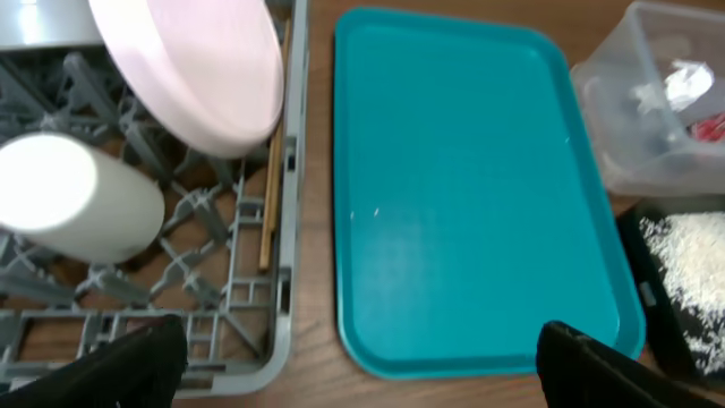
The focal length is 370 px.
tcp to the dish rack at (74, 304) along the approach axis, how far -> 14.3 cm
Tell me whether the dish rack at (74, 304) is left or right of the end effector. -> left
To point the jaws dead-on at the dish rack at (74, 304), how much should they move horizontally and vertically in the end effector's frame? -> left: 21.8 cm and down: 11.6 cm
